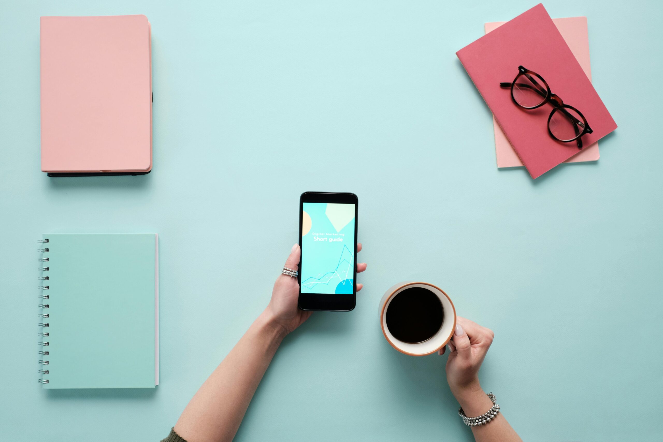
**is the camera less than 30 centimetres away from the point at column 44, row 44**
No.

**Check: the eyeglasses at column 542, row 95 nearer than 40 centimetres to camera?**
No.

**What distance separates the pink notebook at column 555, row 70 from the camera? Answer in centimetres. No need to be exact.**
59 centimetres.

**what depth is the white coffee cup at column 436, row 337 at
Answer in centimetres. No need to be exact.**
52 centimetres.

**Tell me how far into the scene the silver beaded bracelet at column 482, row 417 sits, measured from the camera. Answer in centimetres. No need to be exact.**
55 centimetres.

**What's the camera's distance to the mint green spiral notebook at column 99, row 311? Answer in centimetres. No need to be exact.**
58 centimetres.

